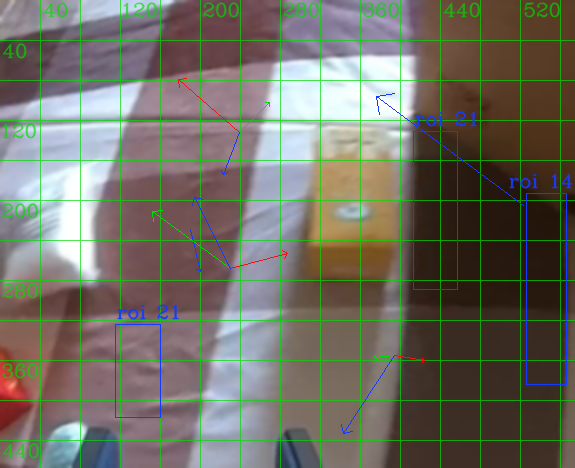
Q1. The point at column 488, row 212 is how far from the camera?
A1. Approximately 32.3 centimeters

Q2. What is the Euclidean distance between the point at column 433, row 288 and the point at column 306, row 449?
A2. Approximately 21.3 centimeters

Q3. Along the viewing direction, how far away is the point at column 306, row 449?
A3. Approximately 10.7 centimeters

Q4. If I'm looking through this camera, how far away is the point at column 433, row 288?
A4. Approximately 30.3 centimeters

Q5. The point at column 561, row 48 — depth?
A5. Approximately 21.7 centimeters

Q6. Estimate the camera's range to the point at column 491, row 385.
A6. Approximately 27.4 centimeters

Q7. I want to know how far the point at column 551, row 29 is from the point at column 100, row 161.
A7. Approximately 31.5 centimeters

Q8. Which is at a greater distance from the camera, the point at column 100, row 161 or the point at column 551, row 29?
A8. The point at column 100, row 161

